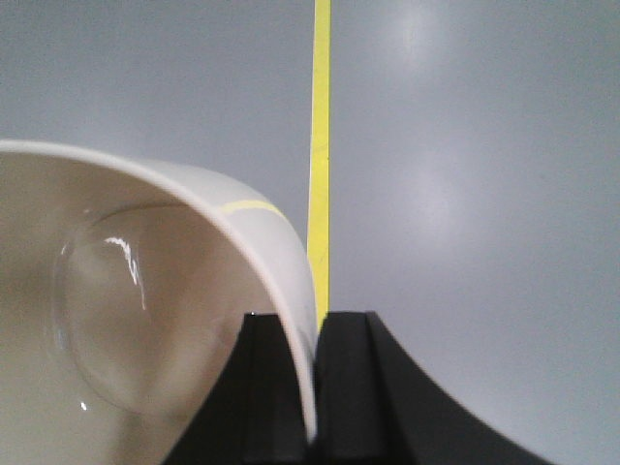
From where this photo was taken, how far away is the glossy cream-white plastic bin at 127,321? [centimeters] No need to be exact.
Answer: approximately 19 cm
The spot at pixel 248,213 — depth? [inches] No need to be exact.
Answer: approximately 4 in
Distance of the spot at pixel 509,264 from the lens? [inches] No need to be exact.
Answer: approximately 48 in
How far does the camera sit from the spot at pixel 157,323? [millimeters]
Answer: approximately 184 mm
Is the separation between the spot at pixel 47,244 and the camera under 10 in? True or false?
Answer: true
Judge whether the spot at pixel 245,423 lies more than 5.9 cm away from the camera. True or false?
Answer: true
